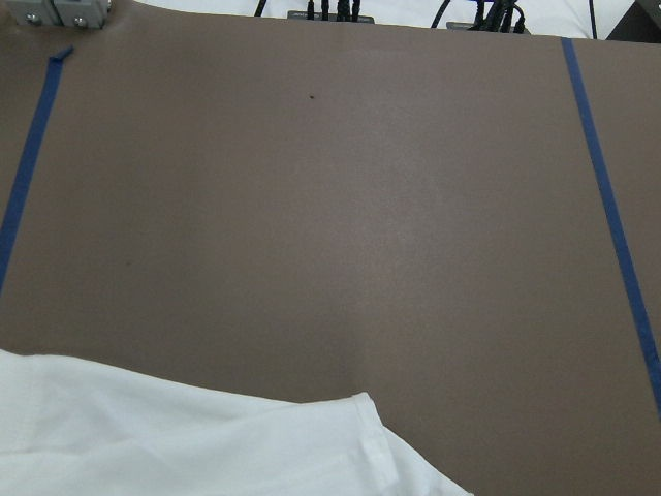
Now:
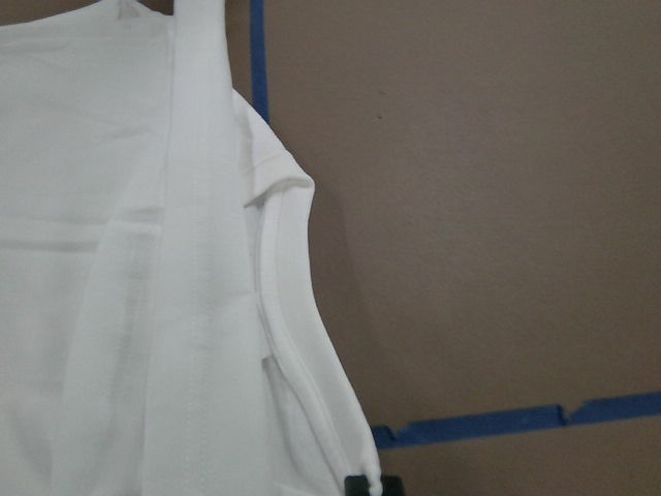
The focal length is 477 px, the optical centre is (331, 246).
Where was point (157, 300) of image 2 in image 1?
out of view
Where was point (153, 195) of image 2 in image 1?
out of view
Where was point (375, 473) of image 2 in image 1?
out of view
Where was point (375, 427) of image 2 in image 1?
out of view
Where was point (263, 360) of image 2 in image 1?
out of view
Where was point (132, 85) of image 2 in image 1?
out of view
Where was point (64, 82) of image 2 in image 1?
out of view
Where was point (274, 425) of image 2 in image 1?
out of view
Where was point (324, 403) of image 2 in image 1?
out of view
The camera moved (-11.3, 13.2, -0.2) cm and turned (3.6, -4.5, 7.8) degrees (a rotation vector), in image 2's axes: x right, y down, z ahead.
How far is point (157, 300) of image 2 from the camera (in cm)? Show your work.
In image 1: out of view, so can't triangulate
Estimated depth ≈ 21.9 cm
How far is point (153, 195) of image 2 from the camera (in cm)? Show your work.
In image 1: out of view, so can't triangulate
Estimated depth ≈ 24.9 cm
